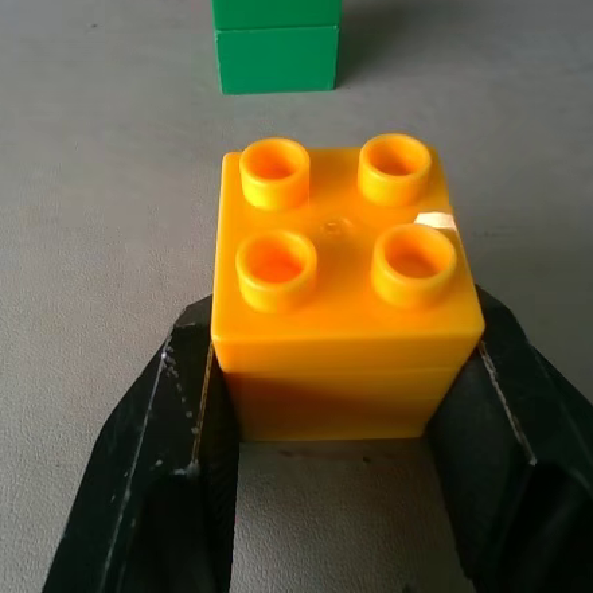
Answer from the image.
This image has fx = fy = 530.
- Planning a pinch grasp: is the yellow cube narrower than the 1cm finger gap? (yes/no)
- No.
- Estimate depth: the yellow cube. [centimetres]
- The camera is 6.8cm from the yellow cube.
